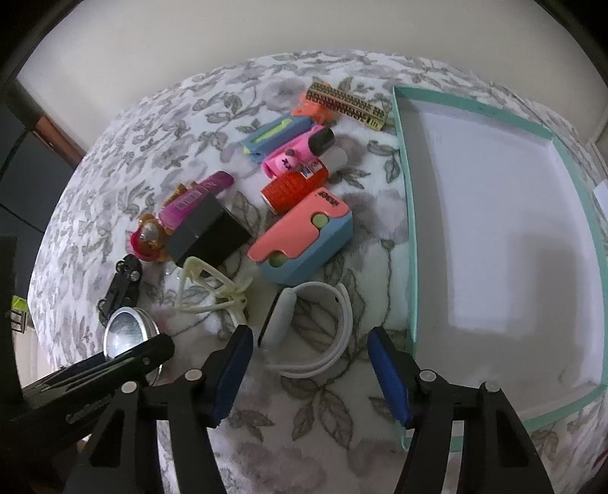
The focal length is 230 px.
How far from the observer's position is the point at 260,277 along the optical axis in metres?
0.16

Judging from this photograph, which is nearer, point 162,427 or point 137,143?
point 162,427

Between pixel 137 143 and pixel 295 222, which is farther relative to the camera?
pixel 137 143

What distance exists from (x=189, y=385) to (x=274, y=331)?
2.33 inches

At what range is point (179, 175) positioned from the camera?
8.77 inches

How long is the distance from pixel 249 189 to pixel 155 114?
377mm

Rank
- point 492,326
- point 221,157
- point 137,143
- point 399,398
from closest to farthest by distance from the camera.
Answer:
1. point 399,398
2. point 492,326
3. point 221,157
4. point 137,143

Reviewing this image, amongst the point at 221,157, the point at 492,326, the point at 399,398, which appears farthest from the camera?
the point at 221,157

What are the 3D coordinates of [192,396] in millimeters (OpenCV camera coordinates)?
(-38, 43, 63)

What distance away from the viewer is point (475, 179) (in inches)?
6.05

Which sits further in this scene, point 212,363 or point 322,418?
point 322,418

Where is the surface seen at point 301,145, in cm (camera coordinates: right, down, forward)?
(-0.5, -8.6, 14.9)

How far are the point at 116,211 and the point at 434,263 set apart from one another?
368 mm

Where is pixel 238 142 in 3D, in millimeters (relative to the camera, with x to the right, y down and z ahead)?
(-75, -135, 219)

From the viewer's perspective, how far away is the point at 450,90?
200 millimetres

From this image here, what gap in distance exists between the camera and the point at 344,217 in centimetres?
14.6

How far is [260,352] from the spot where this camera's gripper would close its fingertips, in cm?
4.2

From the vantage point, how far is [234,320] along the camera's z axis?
0.491 feet

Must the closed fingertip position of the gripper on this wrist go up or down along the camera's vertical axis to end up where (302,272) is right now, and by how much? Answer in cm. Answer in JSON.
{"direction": "up", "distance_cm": 3.4}

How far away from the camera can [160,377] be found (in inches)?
5.92

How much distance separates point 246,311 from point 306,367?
59 millimetres

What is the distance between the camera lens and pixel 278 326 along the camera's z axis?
0.12m

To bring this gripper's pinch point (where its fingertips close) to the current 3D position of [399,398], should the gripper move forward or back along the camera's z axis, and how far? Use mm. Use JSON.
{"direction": "back", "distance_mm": 64}

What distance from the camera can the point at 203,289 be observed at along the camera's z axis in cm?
16.9

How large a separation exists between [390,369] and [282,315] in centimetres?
6.3

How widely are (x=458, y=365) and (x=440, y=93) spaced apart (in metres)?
0.25

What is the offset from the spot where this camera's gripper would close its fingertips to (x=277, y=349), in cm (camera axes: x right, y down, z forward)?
(-2.1, 1.7, 1.5)
